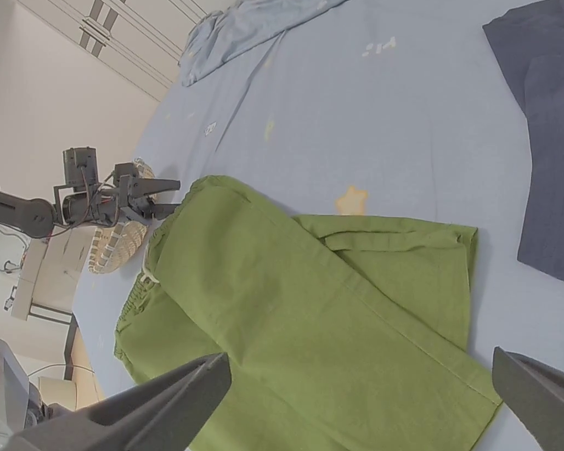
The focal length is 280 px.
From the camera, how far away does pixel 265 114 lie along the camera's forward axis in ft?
1.494

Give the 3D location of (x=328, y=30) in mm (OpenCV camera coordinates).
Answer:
(68, -354, 449)

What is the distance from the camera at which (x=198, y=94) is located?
82.6cm

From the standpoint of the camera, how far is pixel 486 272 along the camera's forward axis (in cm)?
15.4

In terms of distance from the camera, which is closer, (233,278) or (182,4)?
(233,278)

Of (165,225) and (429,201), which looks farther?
(165,225)

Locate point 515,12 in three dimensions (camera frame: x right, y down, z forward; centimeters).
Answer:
(23.8, -23.6, 18.9)

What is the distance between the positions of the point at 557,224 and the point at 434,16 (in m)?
0.323

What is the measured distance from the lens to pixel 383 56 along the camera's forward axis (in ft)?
1.032

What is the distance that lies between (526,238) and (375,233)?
0.113m

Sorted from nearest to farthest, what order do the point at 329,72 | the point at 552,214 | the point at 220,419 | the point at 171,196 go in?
1. the point at 552,214
2. the point at 220,419
3. the point at 329,72
4. the point at 171,196

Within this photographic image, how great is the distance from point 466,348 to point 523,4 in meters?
0.371

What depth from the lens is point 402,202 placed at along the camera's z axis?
0.730 ft

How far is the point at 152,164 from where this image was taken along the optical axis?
2.756ft

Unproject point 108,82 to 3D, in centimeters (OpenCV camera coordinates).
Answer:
(-152.9, -116.6, 216.1)

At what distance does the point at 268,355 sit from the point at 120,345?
31.7cm

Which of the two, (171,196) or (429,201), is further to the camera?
(171,196)

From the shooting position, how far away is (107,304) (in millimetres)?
685

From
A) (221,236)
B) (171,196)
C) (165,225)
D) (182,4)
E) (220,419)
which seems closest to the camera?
(220,419)

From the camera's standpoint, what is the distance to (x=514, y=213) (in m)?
0.152

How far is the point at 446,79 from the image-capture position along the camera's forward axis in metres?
0.234

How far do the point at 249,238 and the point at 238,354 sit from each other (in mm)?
114

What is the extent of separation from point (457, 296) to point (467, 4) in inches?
14.26
